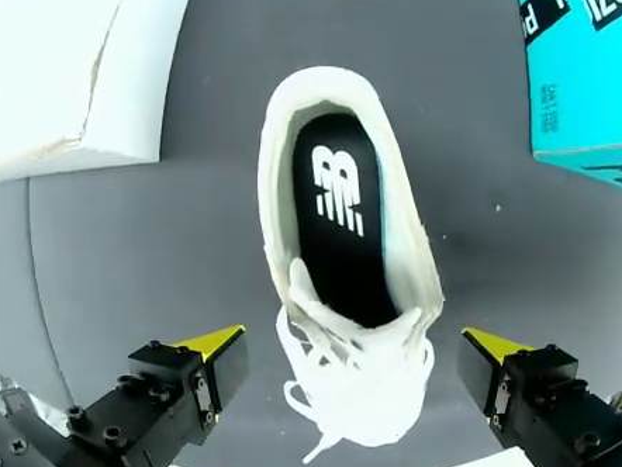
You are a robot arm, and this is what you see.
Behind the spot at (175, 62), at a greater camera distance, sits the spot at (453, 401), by 0.043 meters.
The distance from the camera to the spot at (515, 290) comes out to 0.238 meters.
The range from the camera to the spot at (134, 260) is 0.240 meters.
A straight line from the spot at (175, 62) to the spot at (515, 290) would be 0.384 meters long.
